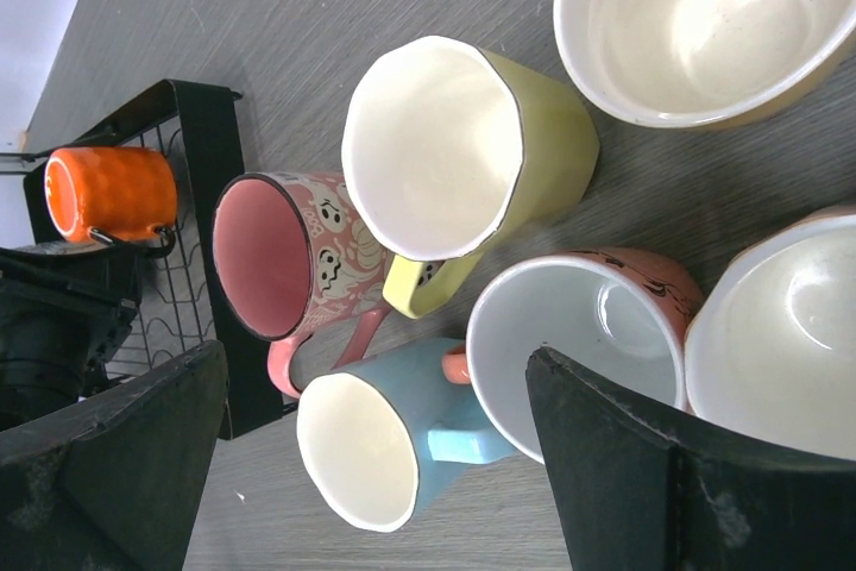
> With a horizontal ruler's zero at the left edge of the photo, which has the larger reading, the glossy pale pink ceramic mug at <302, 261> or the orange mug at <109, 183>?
the glossy pale pink ceramic mug
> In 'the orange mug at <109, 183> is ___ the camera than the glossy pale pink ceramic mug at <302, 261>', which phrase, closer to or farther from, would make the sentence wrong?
closer to
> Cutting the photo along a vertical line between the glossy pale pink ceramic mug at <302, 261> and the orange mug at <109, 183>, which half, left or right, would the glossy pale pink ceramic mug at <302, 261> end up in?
right
